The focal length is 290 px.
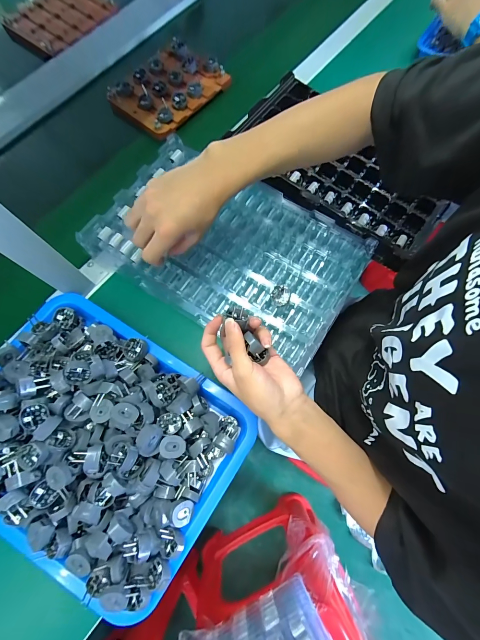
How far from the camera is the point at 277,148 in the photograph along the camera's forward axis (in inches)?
12.71

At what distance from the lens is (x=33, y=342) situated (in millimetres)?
372

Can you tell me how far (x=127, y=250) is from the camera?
43.0 centimetres

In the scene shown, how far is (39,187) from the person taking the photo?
642 mm

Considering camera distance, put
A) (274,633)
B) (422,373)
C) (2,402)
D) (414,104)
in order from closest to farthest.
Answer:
(422,373) < (414,104) < (2,402) < (274,633)

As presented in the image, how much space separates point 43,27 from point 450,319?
929 millimetres

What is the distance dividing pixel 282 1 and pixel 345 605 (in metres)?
1.640

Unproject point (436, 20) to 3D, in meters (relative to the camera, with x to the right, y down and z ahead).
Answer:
(0.377, -0.565, 0.562)

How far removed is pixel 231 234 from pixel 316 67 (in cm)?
41.7

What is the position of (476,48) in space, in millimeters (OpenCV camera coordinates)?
(199, -225, 243)

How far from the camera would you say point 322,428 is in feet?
0.998

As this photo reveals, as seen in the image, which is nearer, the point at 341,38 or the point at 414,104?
the point at 414,104

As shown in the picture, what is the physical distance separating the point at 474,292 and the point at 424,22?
849 mm

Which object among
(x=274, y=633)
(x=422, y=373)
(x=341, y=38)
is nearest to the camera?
(x=422, y=373)

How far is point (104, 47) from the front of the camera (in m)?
0.656

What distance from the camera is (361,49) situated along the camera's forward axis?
0.630 metres

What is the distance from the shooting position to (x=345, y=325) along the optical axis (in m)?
0.495

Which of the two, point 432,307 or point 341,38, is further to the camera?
point 341,38

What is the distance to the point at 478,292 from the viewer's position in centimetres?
18.6

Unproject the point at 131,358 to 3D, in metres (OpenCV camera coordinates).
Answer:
(-0.136, 0.052, 0.370)

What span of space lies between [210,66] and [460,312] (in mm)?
659

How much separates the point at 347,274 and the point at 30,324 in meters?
0.431
